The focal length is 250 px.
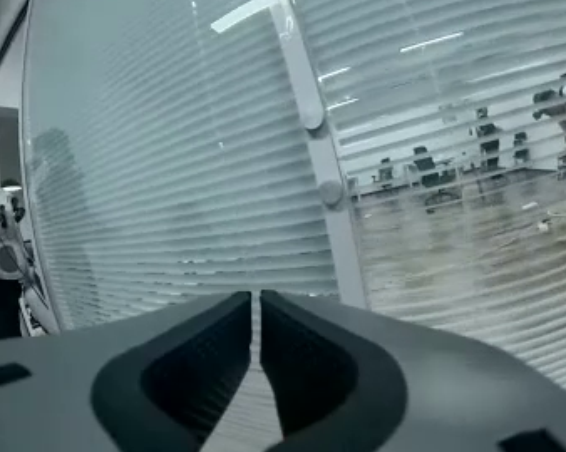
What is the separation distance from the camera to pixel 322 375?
83mm

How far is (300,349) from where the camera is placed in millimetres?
90

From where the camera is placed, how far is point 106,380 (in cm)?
5.0

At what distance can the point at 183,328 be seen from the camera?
80mm

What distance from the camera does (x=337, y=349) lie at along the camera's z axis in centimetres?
7.5
